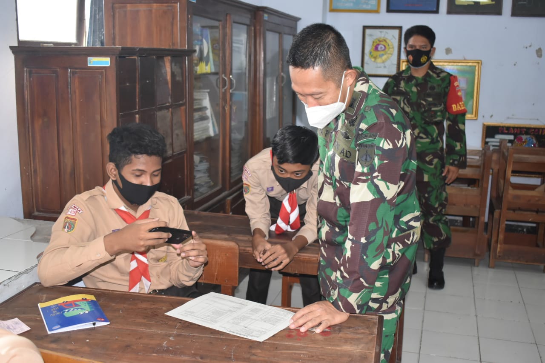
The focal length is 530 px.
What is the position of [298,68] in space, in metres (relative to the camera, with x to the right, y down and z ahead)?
(0.07, -0.32, 1.51)

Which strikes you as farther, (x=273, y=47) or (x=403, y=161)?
(x=273, y=47)

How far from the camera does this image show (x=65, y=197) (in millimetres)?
2721

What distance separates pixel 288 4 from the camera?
534 centimetres

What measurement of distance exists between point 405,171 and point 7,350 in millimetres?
1122

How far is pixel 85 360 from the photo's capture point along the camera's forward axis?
1382 millimetres

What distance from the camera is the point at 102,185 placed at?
2.65 m

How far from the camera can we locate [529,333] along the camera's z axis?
3.21 metres

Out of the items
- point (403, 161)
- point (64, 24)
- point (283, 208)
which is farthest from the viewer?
point (64, 24)

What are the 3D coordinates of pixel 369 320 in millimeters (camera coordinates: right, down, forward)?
(295, 422, 1613)

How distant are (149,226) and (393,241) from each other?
783 mm

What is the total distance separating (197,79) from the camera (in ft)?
11.8

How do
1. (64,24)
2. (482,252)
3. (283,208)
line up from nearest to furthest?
(283,208)
(64,24)
(482,252)

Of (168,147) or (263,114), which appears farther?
(263,114)

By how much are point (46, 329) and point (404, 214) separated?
3.66 feet

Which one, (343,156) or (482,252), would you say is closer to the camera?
(343,156)

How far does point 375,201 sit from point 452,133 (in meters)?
2.47

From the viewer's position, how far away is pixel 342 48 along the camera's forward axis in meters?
1.53

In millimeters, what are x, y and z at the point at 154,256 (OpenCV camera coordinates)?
(-475, 301, 2141)

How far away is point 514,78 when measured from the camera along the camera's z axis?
5004 mm

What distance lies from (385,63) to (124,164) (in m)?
3.77

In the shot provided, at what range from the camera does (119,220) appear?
2062 mm

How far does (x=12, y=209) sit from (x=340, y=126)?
2079 mm
